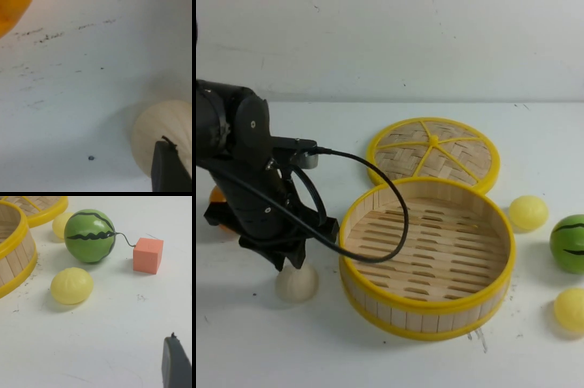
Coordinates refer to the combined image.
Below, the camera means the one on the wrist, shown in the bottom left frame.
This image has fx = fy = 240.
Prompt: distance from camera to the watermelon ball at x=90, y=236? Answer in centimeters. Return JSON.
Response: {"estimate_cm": 33.3}

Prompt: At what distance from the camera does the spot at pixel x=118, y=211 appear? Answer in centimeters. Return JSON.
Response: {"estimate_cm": 50.1}

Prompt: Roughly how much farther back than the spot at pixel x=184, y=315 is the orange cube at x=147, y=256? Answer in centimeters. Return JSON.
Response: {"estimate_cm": 4.7}

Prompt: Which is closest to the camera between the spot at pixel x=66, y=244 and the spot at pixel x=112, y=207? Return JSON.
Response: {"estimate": "spot at pixel x=66, y=244"}

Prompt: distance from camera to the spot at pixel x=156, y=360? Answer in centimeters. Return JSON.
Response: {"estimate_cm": 24.8}

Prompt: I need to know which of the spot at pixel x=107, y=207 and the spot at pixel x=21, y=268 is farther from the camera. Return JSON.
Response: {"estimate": "spot at pixel x=107, y=207"}

